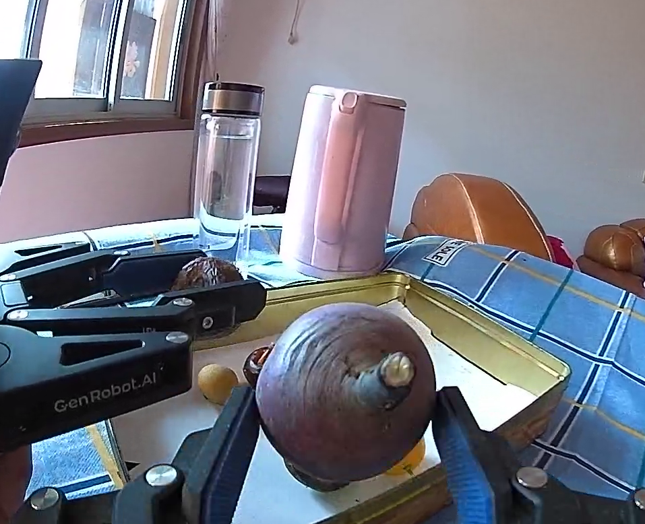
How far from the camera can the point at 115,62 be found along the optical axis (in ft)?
4.779

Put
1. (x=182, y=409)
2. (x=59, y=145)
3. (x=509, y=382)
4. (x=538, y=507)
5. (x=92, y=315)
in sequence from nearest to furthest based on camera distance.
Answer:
(x=538, y=507) → (x=92, y=315) → (x=182, y=409) → (x=509, y=382) → (x=59, y=145)

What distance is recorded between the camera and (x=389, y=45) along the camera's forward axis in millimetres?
2251

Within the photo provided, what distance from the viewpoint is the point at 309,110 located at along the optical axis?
18.66 inches

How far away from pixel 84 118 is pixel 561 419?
1695mm

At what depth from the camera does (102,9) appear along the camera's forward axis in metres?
1.341

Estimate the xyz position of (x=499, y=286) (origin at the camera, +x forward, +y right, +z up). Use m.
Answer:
(0.449, 0.205, -0.027)

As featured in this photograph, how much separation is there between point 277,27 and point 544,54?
1680 mm

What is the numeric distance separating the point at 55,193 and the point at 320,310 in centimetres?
153.0

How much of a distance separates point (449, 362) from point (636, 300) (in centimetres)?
25.8

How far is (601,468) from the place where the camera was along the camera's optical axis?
0.215 m

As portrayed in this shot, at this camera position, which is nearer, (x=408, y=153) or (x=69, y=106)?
(x=69, y=106)

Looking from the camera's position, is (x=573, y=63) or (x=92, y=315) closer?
(x=92, y=315)

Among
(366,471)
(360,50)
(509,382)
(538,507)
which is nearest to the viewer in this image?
(538,507)

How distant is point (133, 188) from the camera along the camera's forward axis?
1715 mm

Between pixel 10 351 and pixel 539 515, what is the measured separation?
0.438ft

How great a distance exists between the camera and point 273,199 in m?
2.082

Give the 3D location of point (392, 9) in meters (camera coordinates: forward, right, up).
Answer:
(2.169, 0.405, 1.558)

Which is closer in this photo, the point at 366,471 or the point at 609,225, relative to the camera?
the point at 366,471

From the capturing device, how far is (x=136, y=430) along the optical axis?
21.2 cm

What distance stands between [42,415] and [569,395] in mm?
375

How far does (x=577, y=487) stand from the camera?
200 millimetres

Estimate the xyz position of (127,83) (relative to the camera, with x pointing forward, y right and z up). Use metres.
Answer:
(1.782, -0.983, 0.909)
